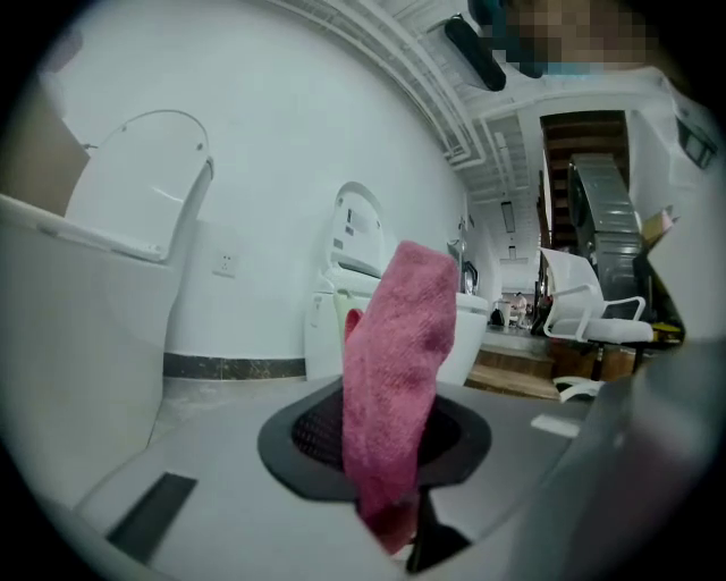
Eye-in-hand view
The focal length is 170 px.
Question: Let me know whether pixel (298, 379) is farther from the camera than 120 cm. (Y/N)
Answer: N.

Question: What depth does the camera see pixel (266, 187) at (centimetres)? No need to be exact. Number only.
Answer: 60

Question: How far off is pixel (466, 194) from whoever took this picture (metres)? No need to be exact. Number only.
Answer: 2.41

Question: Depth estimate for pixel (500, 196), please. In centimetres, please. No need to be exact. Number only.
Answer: 238

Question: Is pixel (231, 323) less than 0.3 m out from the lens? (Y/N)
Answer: N.

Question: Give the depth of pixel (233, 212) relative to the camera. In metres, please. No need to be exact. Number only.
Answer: 0.53

